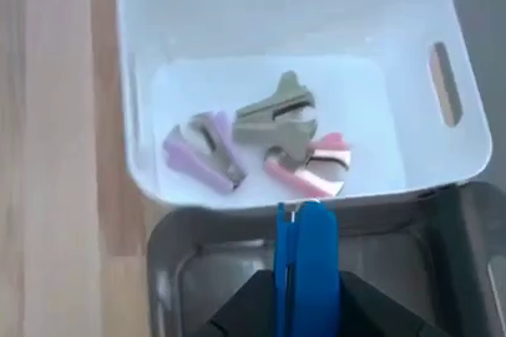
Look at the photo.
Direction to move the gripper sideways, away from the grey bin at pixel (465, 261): left.
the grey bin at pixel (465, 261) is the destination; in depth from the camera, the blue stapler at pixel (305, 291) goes farther
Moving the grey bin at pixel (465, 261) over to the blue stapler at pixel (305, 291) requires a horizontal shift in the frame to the left.
